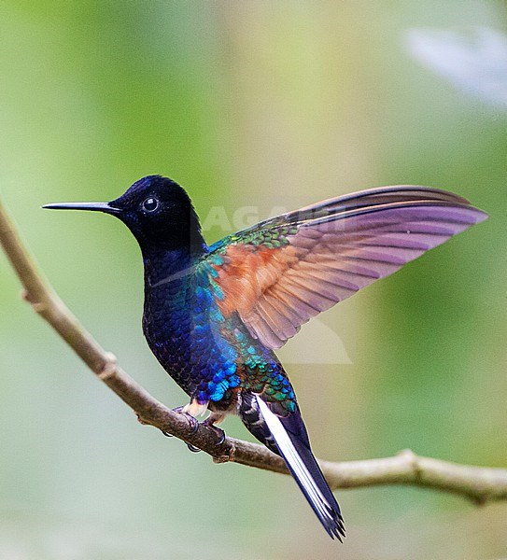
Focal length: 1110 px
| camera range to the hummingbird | 0.266 meters |
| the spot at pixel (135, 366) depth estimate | 0.338 meters |
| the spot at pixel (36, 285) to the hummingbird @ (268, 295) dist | 0.087 meters |
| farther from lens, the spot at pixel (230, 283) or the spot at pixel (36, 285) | the spot at pixel (230, 283) |
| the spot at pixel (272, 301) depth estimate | 0.263 meters |
